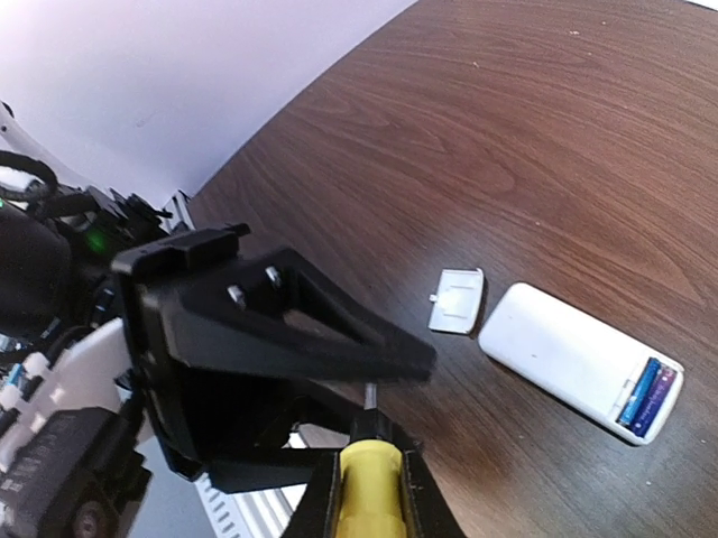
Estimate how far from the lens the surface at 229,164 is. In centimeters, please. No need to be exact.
Approximately 58 centimeters
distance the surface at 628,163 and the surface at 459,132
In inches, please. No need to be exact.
Approximately 7 inches
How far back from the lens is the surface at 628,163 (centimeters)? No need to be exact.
Approximately 26 centimeters
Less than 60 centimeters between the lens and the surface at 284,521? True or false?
True
